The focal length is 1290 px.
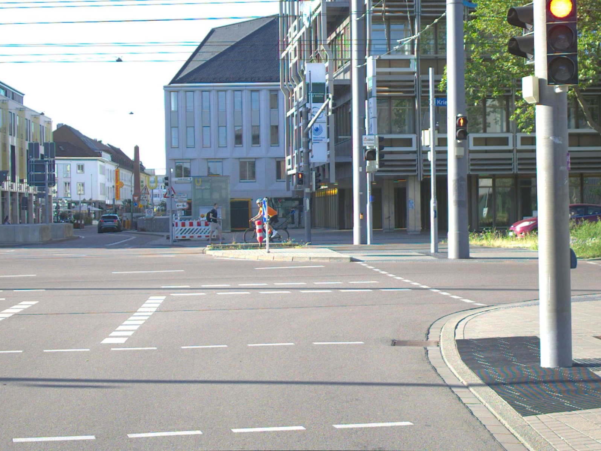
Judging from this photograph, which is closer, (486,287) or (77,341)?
(77,341)

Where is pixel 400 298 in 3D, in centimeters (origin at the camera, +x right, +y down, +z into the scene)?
(154, 111, 1974)

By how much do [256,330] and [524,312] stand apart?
4.28 meters

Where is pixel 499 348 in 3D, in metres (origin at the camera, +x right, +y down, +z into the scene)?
(2.03, 1.25, 13.16)

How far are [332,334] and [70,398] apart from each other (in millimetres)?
5092

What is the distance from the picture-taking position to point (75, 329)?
15276mm

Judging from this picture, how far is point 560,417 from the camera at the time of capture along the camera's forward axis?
29.4 ft

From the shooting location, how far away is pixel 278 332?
14.7 meters

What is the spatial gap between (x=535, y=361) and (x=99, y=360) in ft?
13.6

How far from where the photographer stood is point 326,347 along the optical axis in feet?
43.7

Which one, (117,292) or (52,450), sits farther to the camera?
(117,292)

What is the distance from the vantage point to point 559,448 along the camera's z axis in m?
8.01

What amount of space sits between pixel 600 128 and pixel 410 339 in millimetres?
54806

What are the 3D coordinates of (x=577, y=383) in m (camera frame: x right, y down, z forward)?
(2.28, 1.29, 10.61)

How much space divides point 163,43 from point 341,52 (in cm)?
3343

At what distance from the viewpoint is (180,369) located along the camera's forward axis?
11656 mm

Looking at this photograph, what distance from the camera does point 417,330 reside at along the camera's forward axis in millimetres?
14847

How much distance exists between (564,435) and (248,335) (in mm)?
6477

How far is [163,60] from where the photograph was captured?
37098 mm

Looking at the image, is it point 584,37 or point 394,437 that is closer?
point 394,437

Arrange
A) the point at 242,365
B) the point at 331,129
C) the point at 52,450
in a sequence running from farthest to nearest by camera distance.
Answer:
1. the point at 331,129
2. the point at 242,365
3. the point at 52,450

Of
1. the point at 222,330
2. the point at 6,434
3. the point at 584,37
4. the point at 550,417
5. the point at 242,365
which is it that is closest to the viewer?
the point at 6,434

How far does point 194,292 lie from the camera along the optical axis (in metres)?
21.1
